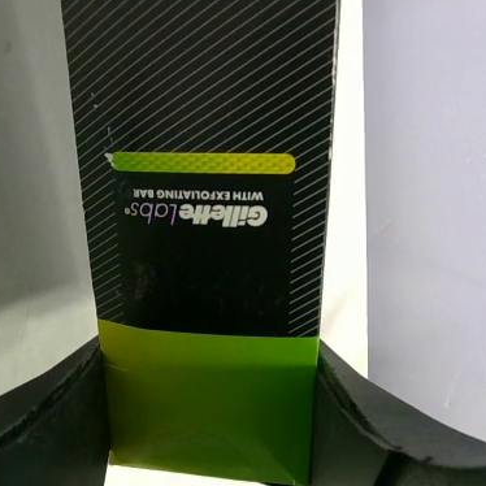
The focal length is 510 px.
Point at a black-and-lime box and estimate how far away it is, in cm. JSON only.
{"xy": [202, 64], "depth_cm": 9.7}
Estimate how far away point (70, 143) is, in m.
0.209
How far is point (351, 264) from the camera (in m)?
0.614
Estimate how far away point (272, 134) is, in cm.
10.0
